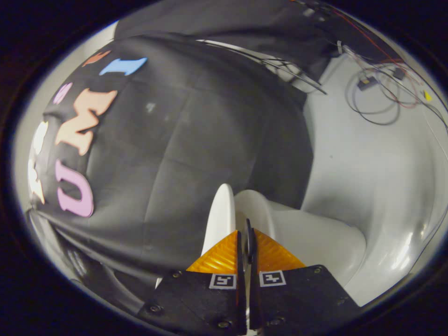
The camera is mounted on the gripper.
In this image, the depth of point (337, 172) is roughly 51.4cm.
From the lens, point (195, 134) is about 63.2cm away.
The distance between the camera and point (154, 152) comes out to 61.5cm.
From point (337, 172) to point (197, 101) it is 69.7cm.
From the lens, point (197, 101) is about 61.3cm away.
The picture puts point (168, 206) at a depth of 64.3cm.
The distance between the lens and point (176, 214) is 65.1cm.
